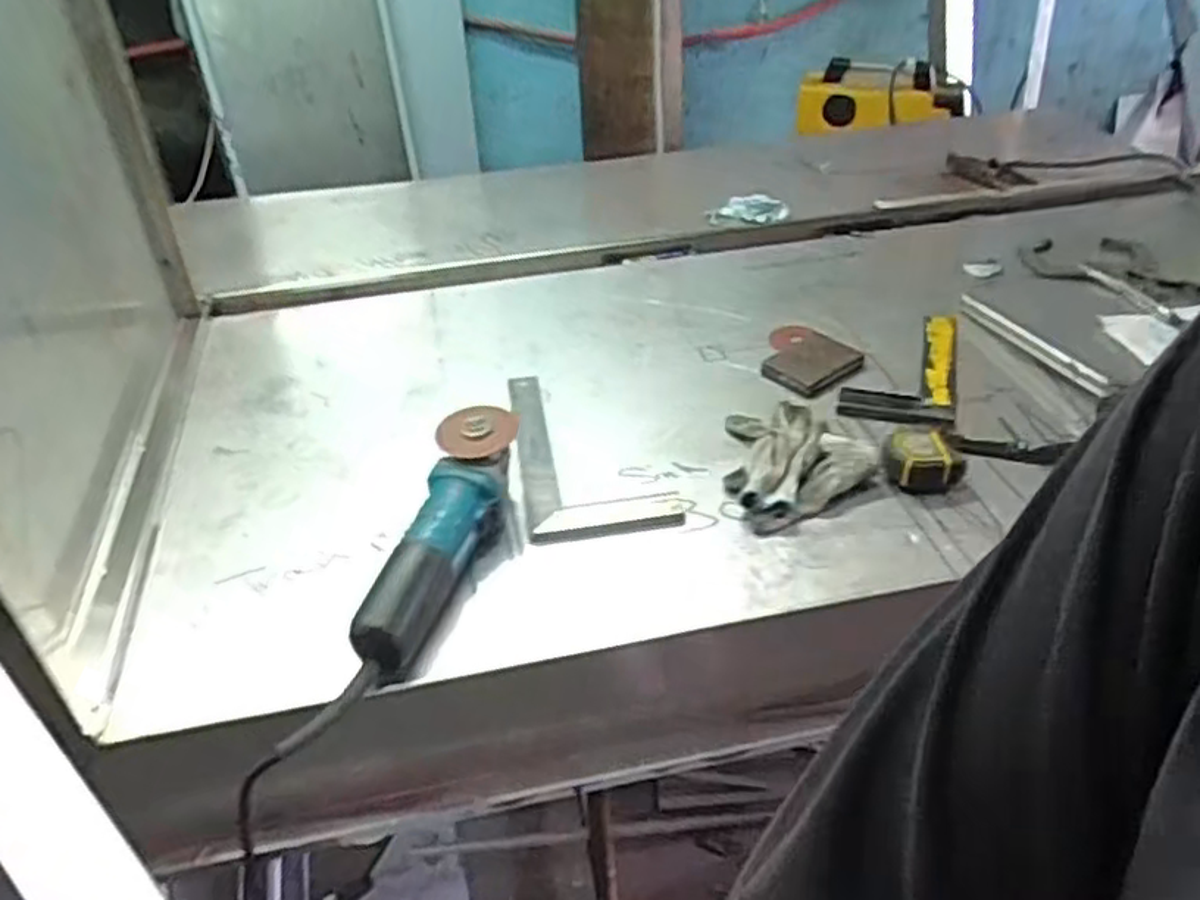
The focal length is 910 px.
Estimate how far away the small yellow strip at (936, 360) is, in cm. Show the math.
Opposite edges: (939, 314), (937, 405)
Real size ≈ 10.8 cm
Size in pixels = √((939 − 937)² + (405 − 314)²) = 91 px
Depth = focal length × real size ÷ size in pixels = 910 × 10.8 ÷ 91 = 108.0 cm
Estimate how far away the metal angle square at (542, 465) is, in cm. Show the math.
Opposite edges: (522, 499), (682, 500)
Real size ≈ 17.2 cm
Size in pixels = √((682 − 522)² + (500 − 499)²) = 160 px
Depth = focal length × real size ÷ size in pixels = 910 × 17.2 ÷ 160 = 97.8 cm
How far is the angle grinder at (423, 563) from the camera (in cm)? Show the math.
Opposite edges: (500, 407), (380, 683)
Real size ≈ 27.6 cm
Size in pixels = √((500 − 380)² + (683 − 407)²) = 301 px
Depth = focal length × real size ÷ size in pixels = 910 × 27.6 ÷ 301 = 83.4 cm
